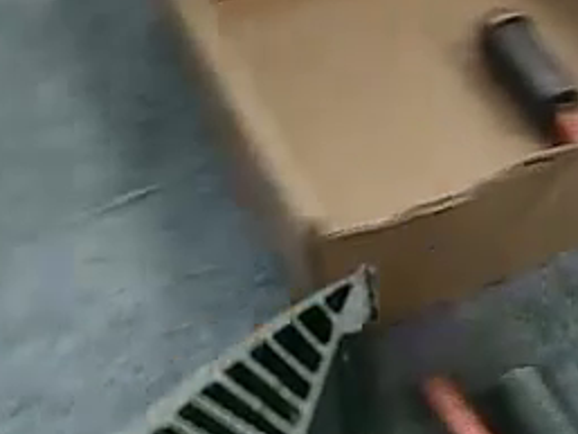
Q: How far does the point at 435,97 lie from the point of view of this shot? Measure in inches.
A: 12.7 in.
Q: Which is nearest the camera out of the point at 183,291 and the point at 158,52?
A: The point at 183,291.
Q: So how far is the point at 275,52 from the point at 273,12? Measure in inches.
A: 0.9 in.
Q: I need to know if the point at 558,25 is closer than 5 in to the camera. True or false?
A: False.
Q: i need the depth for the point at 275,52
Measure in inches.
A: 13.5 in.
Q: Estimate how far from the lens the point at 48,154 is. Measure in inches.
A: 12.9 in.
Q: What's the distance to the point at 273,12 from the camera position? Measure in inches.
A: 14.1 in.
